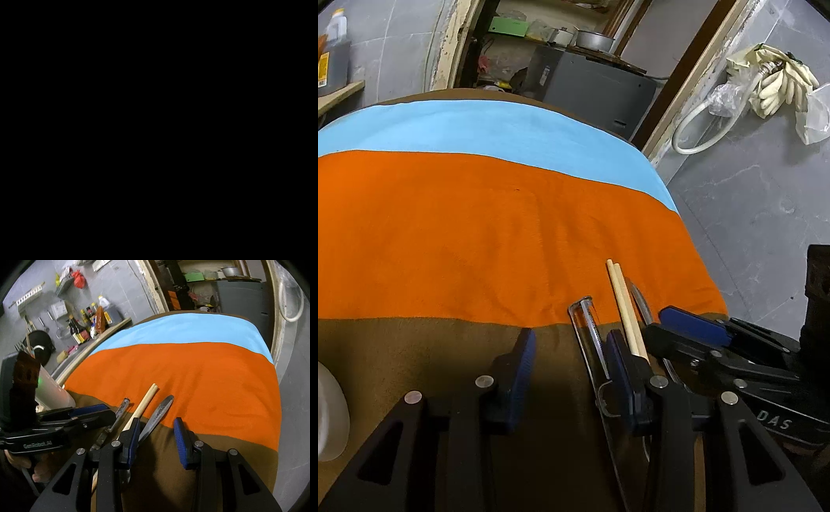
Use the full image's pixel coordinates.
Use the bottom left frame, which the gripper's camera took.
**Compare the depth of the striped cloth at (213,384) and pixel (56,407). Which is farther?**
pixel (56,407)

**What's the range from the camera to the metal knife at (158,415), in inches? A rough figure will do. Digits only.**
5

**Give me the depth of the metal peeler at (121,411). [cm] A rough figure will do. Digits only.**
15

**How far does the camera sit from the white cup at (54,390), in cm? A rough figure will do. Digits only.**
18

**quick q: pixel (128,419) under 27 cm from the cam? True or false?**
True.

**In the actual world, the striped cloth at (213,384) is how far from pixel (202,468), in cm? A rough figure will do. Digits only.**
10

